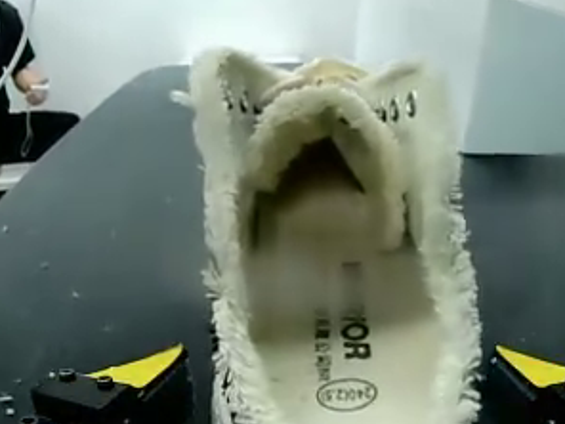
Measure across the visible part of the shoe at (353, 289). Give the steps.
Real size ≈ 7.1 cm
Edges: (212, 300), (475, 281)
Size in pixels = sqrt((475 - 212)^2 + (300 - 281)^2) = 264 px
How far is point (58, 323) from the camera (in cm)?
14.2
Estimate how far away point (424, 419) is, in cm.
8.6
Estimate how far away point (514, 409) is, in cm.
8.5
